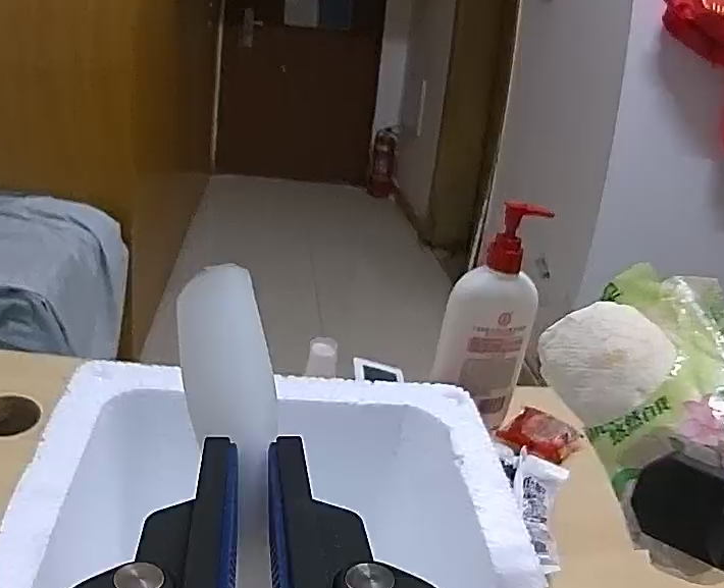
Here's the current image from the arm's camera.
the depth at the point at [211, 141]? Answer in cm. Digits only. 391
Give the depth of the point at [386, 343] relative to the camera. Answer in cm. Digits only. 228
Estimate the camera's range to the point at [378, 295]. Answer in cm. Digits only. 267
Between the point at [262, 103] and the point at [411, 558], what's closest to the camera? point at [411, 558]
From the camera's point of view, is the point at [486, 493] more than 9.7 cm away? (yes/no) Yes.
camera to the point at [157, 221] distance pls
Answer in cm. Digits only. 204
Distance between the point at [262, 103] and the point at [378, 295] please
Answer in cm. Digits only. 194
